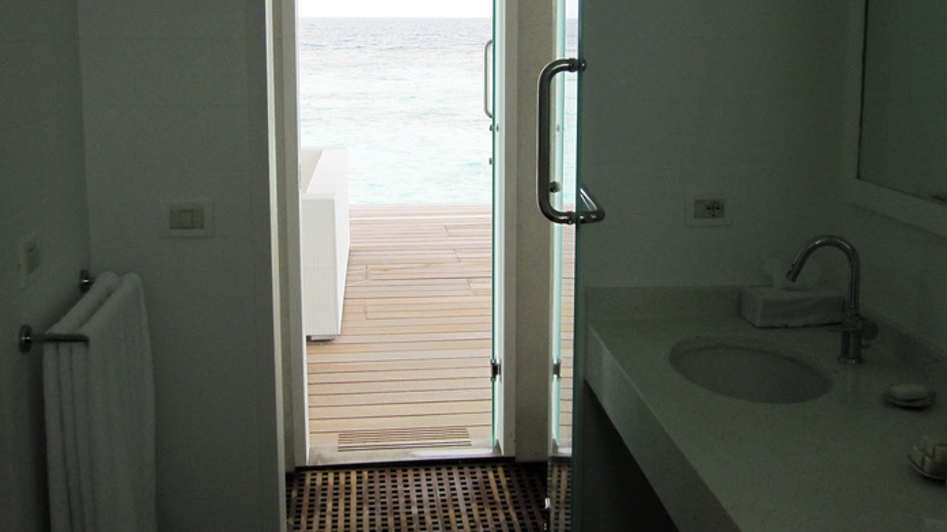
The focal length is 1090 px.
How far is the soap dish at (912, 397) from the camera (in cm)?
188.6
